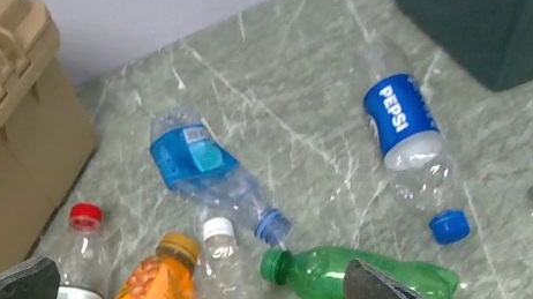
Query: So the gripper opens to 3cm. Is the blue label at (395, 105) narrow enough for it?
A: Yes
B: No
Result: B
Query: choose left or right: which way must the blue cap at (449, 226) move to be horizontally centred in the image?
A: right
B: left
Result: B
Query: With the blue cap at (449, 226) as the goal, is the required motion of the crushed green bottle to the left or to the right in the image?
A: left
B: right
Result: B
Query: For the crushed green bottle, the stationary target, which direction must the blue label be moved horizontally in the image?
A: right
B: left
Result: B
Query: As the frame is displayed, does the crushed green bottle sit down or up from the blue label?
A: down
B: up
Result: A
